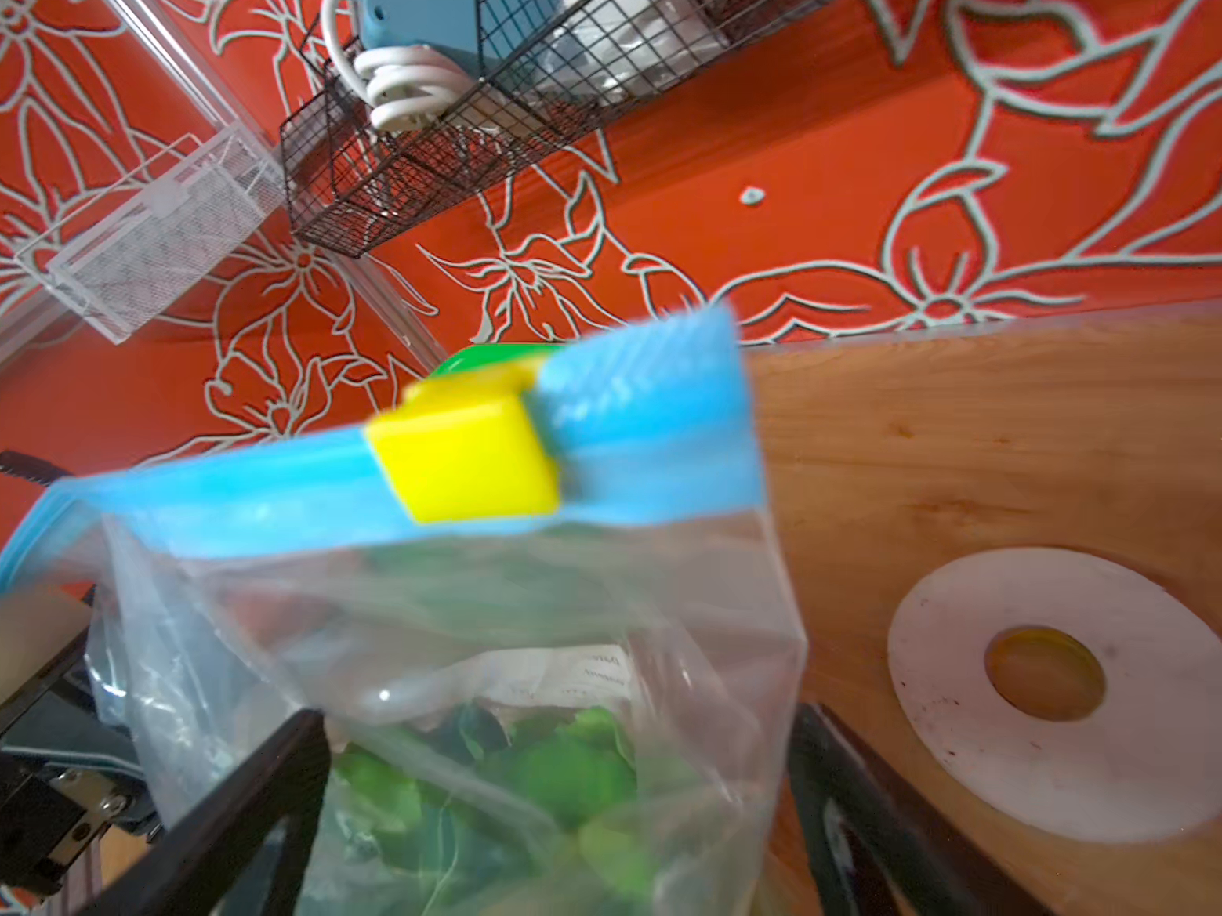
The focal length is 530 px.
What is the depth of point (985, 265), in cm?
38.7
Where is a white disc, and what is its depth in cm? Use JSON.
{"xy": [1134, 773], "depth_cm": 21.0}
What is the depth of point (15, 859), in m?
0.204
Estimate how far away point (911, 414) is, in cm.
38.0
